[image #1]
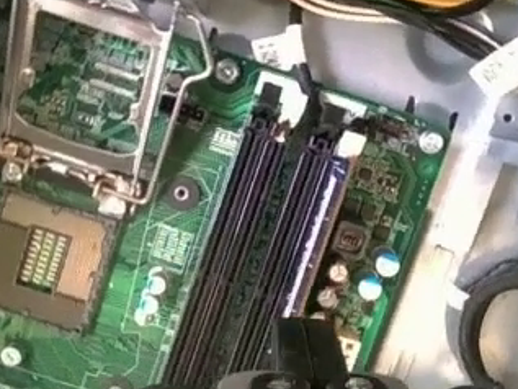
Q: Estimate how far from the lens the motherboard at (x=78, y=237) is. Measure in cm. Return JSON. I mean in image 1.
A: {"answer_cm": 21.9}
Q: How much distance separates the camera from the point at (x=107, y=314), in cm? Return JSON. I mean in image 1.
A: {"answer_cm": 22.6}
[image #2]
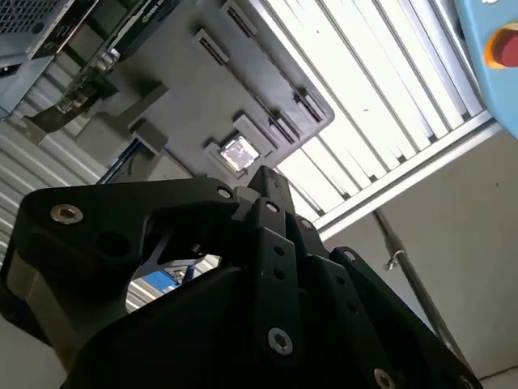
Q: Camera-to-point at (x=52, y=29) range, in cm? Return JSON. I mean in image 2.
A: {"answer_cm": 27.0}
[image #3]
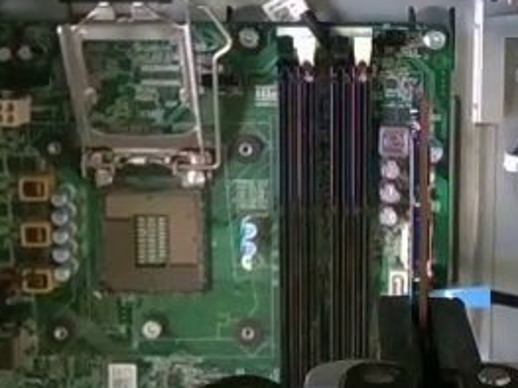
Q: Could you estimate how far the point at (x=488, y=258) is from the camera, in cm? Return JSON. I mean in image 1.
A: {"answer_cm": 23.9}
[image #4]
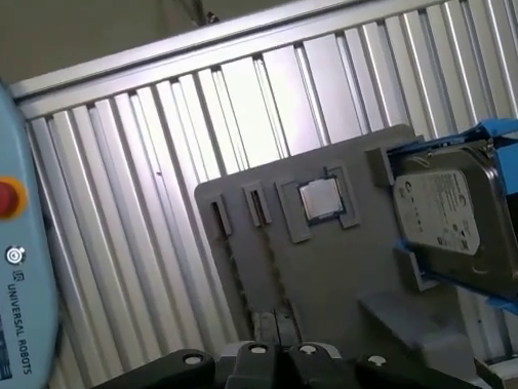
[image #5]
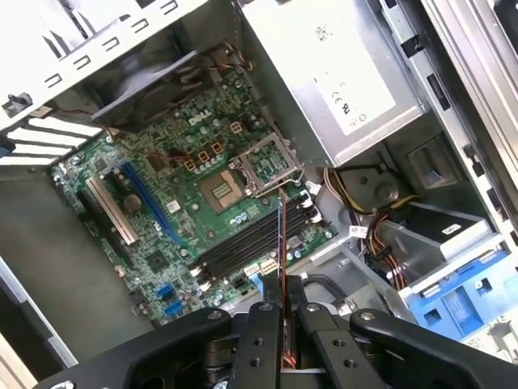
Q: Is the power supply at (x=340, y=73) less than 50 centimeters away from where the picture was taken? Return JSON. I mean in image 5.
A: {"answer": true}
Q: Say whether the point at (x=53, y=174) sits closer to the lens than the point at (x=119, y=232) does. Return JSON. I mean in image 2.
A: {"answer": false}
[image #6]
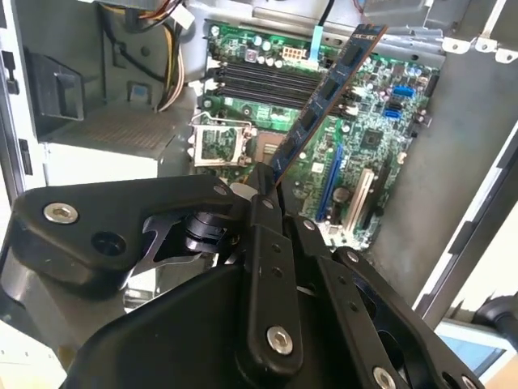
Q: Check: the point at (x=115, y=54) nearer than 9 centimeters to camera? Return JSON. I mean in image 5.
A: {"answer": false}
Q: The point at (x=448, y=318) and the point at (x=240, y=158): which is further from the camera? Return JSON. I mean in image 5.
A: {"answer": "point at (x=240, y=158)"}
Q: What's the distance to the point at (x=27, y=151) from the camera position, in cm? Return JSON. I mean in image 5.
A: {"answer_cm": 29.8}
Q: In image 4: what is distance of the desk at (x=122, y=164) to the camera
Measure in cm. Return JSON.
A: {"answer_cm": 36.9}
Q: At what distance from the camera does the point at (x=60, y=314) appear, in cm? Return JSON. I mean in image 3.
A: {"answer_cm": 33.3}
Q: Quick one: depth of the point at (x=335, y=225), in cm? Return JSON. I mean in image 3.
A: {"answer_cm": 30.7}
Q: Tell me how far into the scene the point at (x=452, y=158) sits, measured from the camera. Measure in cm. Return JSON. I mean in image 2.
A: {"answer_cm": 37.9}
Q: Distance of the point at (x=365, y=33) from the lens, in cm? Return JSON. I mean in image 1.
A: {"answer_cm": 22.0}
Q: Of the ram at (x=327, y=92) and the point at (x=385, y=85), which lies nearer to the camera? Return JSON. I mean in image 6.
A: {"answer": "ram at (x=327, y=92)"}
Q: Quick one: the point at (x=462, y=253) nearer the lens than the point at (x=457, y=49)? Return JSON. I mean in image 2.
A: {"answer": false}
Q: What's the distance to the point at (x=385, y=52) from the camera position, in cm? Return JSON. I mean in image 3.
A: {"answer_cm": 29.6}
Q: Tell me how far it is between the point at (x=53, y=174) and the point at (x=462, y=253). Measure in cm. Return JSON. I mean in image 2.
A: {"answer_cm": 141.4}
